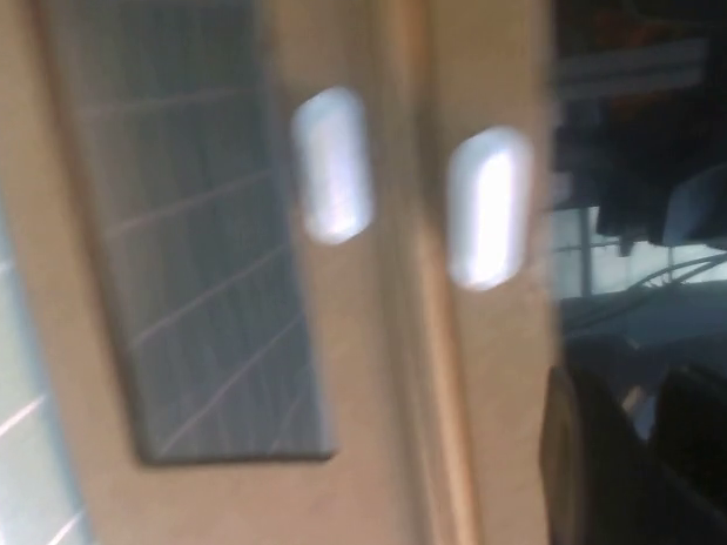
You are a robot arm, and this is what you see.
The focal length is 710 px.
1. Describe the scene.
A tan framed door or window with a see-through panel stands beside another tan frame edge, each with a shiny pale fitting. Light tiles show on the left and through the panel. On the right is a dark, cluttered area with thin wires and a pale gridded surface.
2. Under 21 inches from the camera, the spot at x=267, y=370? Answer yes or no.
yes
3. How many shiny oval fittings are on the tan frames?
Two
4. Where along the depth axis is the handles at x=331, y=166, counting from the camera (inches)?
About 7.7 inches.
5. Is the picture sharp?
No, it's quite blurry.
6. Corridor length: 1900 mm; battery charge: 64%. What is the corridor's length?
The corridor is 1900 mm long.
